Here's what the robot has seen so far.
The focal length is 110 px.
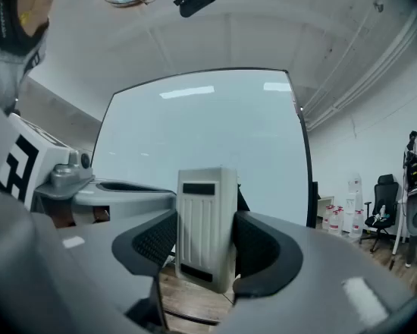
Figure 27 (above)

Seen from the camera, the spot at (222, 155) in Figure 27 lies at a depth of 46.9 cm.
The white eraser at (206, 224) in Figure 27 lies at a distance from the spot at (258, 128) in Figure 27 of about 47.4 cm.
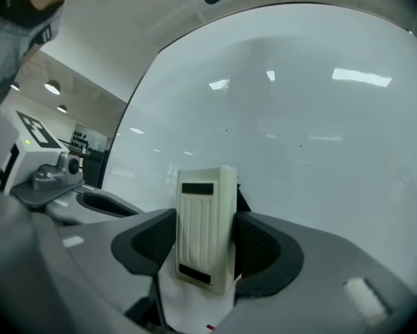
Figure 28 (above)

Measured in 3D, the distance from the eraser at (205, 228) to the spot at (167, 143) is 18.3 cm.
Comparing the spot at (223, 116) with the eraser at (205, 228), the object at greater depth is the spot at (223, 116).
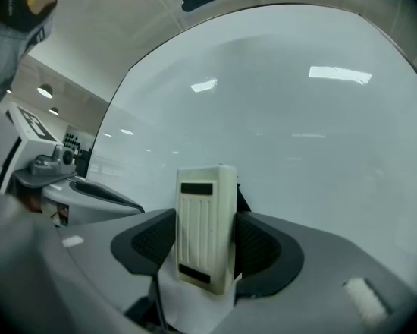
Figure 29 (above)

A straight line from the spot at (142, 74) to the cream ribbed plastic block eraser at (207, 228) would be 58.8 cm long.
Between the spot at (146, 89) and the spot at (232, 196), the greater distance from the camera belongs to the spot at (146, 89).
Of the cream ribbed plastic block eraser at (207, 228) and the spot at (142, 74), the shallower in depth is the cream ribbed plastic block eraser at (207, 228).
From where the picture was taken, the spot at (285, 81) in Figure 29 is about 11.4 cm away.
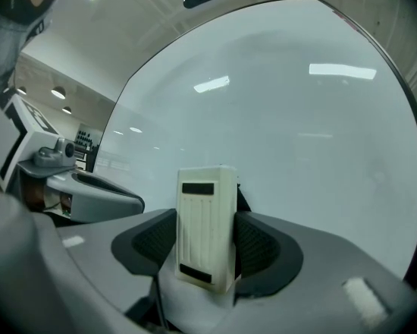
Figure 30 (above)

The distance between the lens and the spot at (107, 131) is 57.3 cm.
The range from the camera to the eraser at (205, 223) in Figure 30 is 8.8 cm.
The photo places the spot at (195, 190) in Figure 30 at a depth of 9.7 cm.
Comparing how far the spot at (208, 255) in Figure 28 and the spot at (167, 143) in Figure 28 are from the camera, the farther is the spot at (167, 143) in Figure 28.
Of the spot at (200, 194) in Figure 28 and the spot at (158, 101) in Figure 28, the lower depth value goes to the spot at (200, 194) in Figure 28.
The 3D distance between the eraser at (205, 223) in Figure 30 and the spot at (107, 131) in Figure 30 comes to 86.4 cm.
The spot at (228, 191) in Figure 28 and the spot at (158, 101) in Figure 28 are 31.2 cm apart.
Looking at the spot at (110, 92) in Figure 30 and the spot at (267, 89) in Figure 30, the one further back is the spot at (110, 92) in Figure 30.
